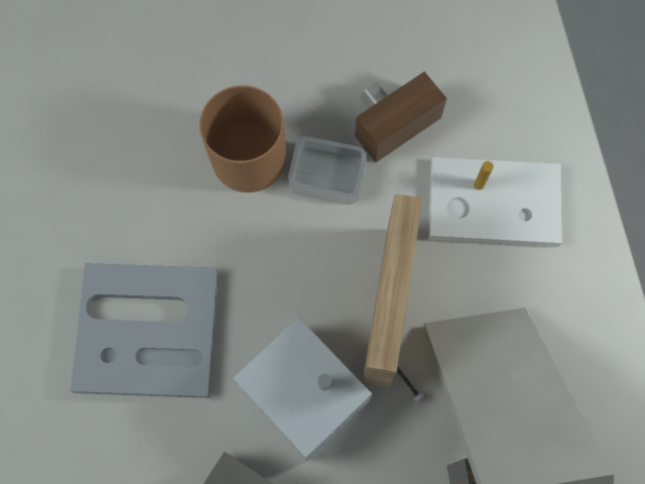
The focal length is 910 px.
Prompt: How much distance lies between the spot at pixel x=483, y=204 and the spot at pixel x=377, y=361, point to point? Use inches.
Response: Approx. 9.9 inches.

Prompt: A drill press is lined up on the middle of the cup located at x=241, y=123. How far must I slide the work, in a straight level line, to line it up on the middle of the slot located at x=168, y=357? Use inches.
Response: Approx. 9.6 inches.

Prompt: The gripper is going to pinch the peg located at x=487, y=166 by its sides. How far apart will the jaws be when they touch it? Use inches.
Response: Approx. 0.5 inches.

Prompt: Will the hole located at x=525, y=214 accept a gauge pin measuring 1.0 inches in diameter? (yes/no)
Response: No.

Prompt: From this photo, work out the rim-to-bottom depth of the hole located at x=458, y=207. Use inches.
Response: Approx. 0.2 inches.

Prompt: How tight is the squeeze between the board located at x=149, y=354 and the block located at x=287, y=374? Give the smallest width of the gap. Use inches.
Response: Approx. 1.1 inches.

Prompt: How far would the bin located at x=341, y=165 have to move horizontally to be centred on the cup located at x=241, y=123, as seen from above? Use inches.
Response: Approx. 3.6 inches.

